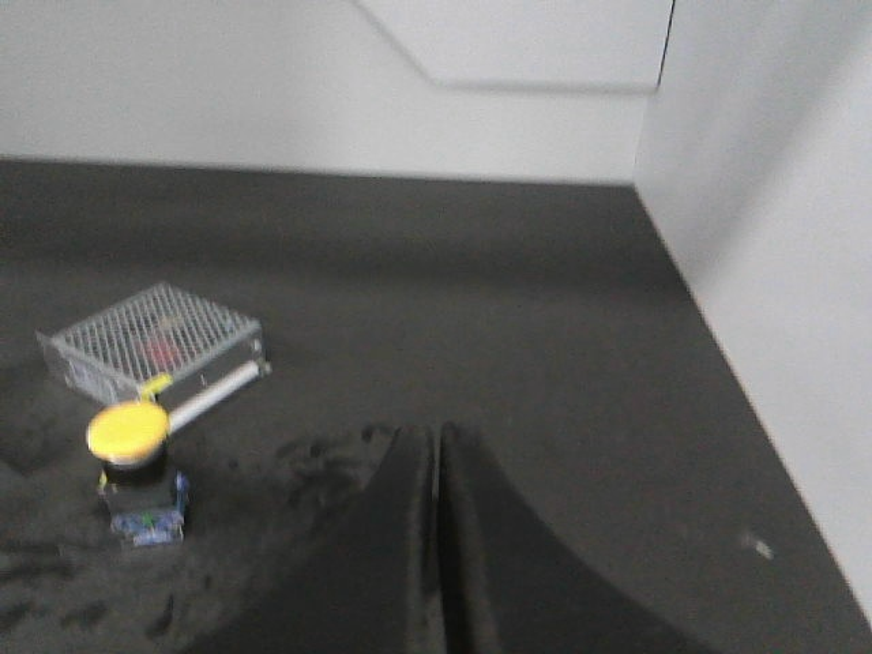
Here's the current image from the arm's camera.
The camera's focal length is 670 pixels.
Looking down the gripper's axis, how far ahead of the tips is the yellow-capped push-button switch in inches? 7.8 inches.
Give the lateral move that would center the gripper on the yellow-capped push-button switch. Measure in inches. 6.1 inches left.
